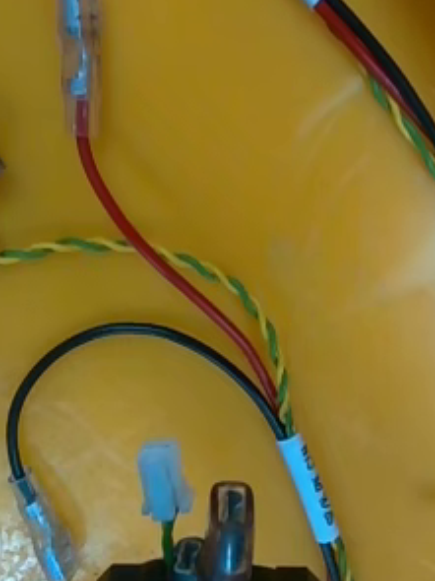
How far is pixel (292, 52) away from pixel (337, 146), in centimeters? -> Around 1.7 centimeters.
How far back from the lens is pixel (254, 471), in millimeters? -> 145 millimeters from the camera.
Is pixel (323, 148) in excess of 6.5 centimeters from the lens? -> Yes
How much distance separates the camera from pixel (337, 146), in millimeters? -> Roughly 122 millimeters.
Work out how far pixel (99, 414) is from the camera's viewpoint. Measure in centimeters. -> I'd say 14.0 centimeters.
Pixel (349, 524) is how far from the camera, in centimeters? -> Estimated at 14.9 centimeters.
